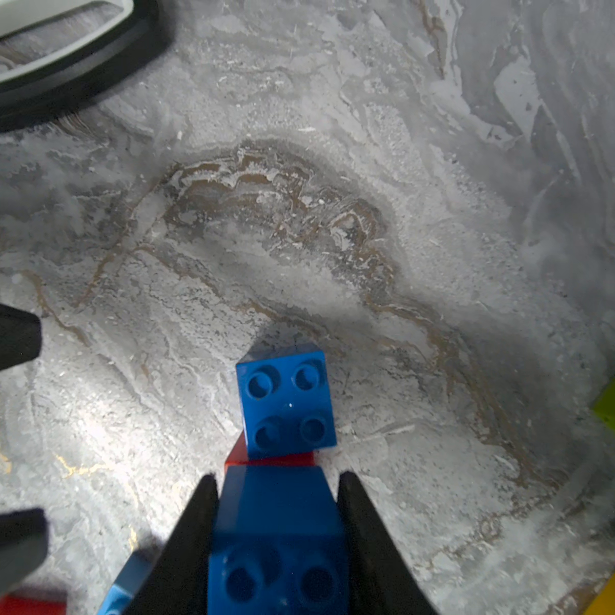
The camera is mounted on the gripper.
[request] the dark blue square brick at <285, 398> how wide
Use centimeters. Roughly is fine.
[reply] 3 cm
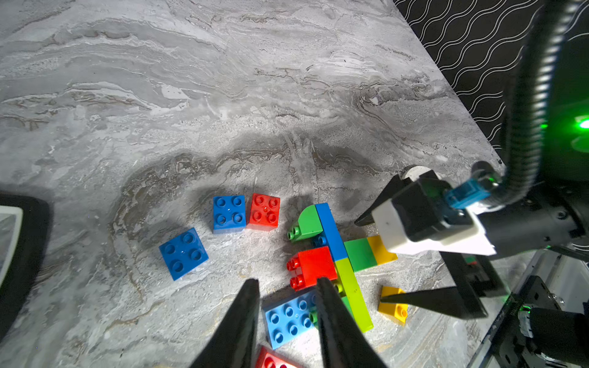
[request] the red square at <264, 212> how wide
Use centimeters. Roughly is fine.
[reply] 3 cm
